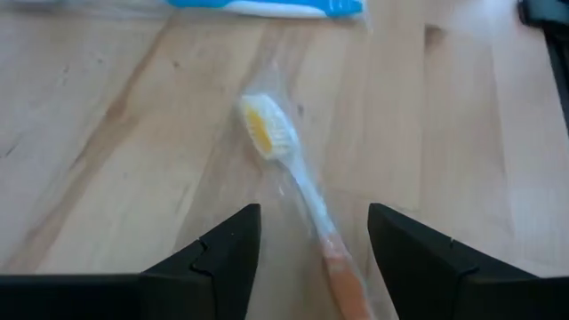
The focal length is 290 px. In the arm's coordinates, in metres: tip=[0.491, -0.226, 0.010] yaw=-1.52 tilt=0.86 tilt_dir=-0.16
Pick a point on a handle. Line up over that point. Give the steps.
Handle: at (336, 266)
Going straight down, the gripper lands at: (305, 220)
Error right in the picture ≈ 0.012 m
Error up in the picture ≈ -0.018 m
Picture right, in the arm's axes = (cos(yaw), sin(yaw)) = (cos(-1.52), sin(-1.52)) = (0.051, -0.999)
Picture up, in the arm's axes = (-sin(yaw), cos(yaw)) = (0.999, 0.051)
Move = error right · picture right + error up · picture up = 0.012 · (0.051, -0.999) + (-0.018) · (0.999, 0.051) = (-0.017, -0.013) m
Goal = tip + move = (0.491, -0.226) + (-0.017, -0.013) = (0.474, -0.239) m
Distance to move = √((-0.017)² + (-0.013)²) = 0.021 m
Lined up already (within 0.02 m)? 0.021 ≥ 0.02, so no
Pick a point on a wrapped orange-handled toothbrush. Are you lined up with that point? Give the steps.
Wrapped orange-handled toothbrush: at (298, 181)
Going straight down, the gripper lands at: (305, 220)
Error right in the picture ≈ -0.003 m
Error up in the picture ≈ 0.017 m
Picture right, in the arm's axes = (cos(yaw), sin(yaw)) = (cos(-1.52), sin(-1.52)) = (0.051, -0.999)
Picture up, in the arm's axes = (-sin(yaw), cos(yaw)) = (0.999, 0.051)
Move = error right · picture right + error up · picture up = -0.003 · (0.051, -0.999) + 0.017 · (0.999, 0.051) = (0.017, 0.004) m
Goal = tip + move = (0.491, -0.226) + (0.017, 0.004) = (0.508, -0.222) m
Distance to move = √(0.017² + 0.004²) = 0.017 m
Lined up (within 0.02 m)? 0.017 < 0.02, so yes
